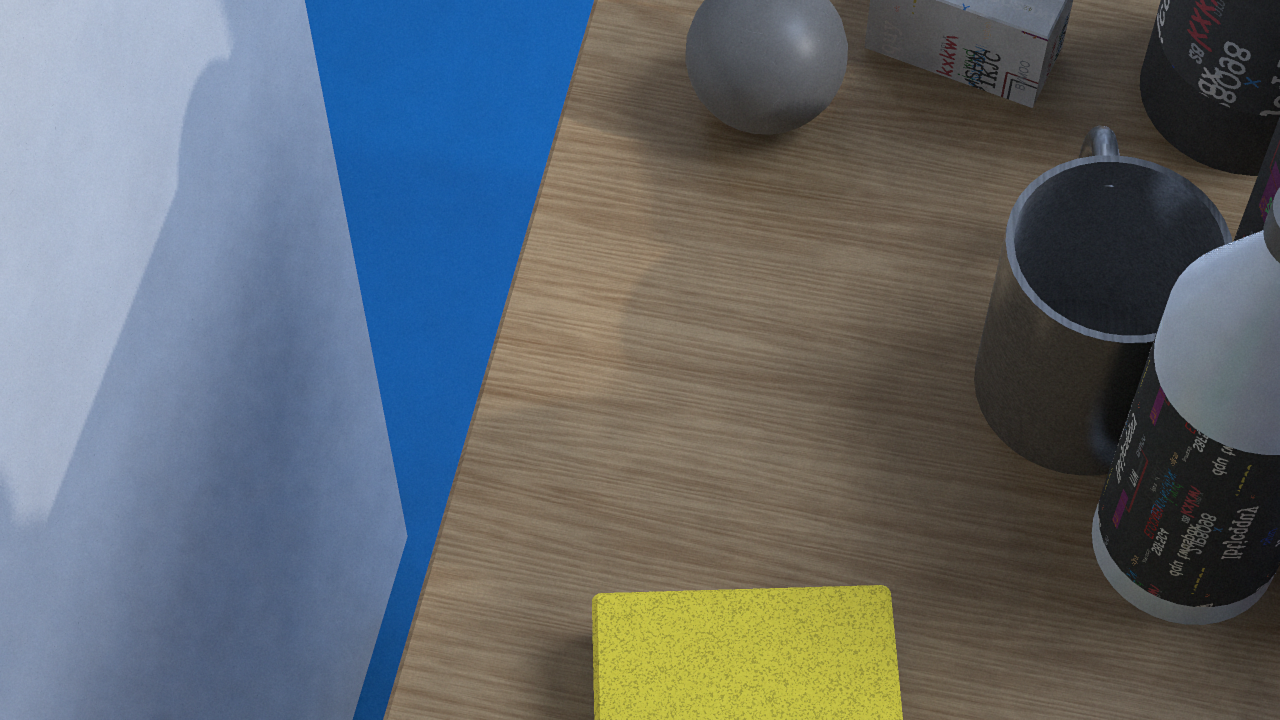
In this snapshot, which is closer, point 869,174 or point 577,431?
point 577,431

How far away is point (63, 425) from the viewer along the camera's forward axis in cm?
102.6

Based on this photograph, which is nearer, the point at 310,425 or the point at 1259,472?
the point at 1259,472

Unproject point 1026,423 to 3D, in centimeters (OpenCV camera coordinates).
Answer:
(14.5, 2.4, 87.7)

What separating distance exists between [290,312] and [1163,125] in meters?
0.58

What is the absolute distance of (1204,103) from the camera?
0.94m

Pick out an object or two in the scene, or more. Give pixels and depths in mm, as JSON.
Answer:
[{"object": "ball", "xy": [766, 61], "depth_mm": 926}]

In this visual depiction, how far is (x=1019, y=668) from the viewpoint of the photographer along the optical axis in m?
0.85

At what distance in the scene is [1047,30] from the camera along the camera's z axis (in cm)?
94.7

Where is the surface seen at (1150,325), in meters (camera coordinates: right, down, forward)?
(0.201, -0.014, 0.919)

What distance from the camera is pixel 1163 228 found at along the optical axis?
0.87 m

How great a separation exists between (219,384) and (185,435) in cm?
5.1

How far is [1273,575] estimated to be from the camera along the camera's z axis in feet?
2.80

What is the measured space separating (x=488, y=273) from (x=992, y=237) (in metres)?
1.03

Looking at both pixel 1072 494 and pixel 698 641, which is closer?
pixel 698 641

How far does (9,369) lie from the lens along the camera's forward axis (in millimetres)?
953

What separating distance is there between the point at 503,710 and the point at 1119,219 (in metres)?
0.29

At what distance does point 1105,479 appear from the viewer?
35.06 inches
